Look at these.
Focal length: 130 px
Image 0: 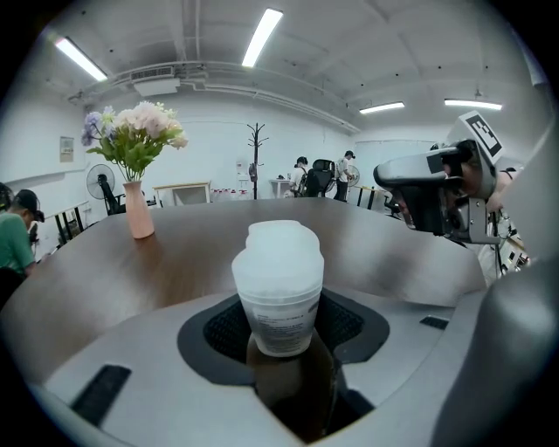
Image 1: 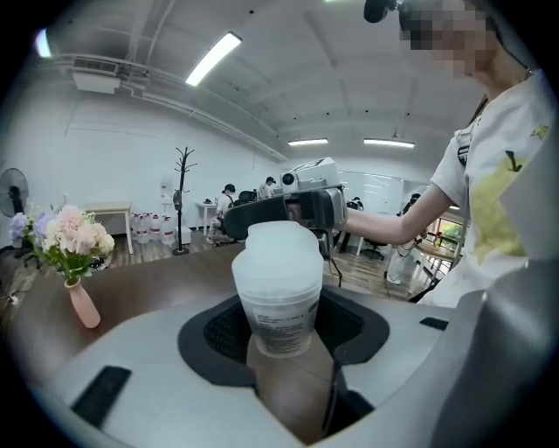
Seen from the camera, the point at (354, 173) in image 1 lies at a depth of 3707 millimeters.
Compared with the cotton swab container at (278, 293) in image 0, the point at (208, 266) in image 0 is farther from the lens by 106 millimeters.
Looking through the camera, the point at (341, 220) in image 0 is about 399 millimeters away.
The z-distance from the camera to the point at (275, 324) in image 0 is 72 millimeters.
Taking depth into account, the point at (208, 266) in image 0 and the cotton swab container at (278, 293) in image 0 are 151 millimeters apart.
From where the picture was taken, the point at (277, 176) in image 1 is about 5052 millimeters away.
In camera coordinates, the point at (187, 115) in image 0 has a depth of 1959 millimeters.
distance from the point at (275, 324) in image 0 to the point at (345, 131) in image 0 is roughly 5375 millimeters
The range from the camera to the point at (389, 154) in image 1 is 3095 millimeters.
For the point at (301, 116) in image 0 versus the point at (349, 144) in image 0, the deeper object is the point at (349, 144) in image 0.
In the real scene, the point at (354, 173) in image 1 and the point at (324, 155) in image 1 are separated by 1173 millimeters, point to point.
